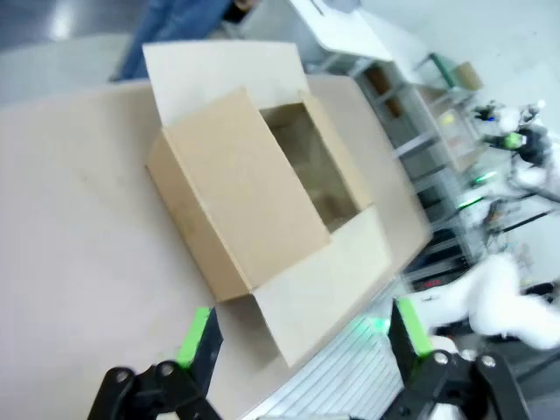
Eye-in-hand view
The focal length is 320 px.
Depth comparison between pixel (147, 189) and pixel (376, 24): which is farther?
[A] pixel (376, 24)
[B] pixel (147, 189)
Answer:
A
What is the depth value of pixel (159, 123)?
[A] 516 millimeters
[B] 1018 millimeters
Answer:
A
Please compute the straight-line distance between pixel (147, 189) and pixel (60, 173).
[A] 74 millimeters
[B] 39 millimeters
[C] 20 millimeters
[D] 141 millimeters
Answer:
D
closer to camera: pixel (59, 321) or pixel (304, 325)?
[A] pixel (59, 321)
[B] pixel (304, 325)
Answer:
A
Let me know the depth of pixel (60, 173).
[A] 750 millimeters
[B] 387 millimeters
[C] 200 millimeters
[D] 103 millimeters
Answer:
B
